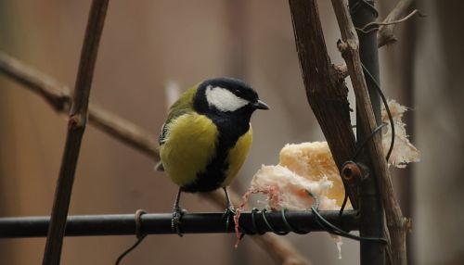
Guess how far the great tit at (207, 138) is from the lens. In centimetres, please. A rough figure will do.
About 54 centimetres.
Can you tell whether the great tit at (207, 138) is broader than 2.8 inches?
no
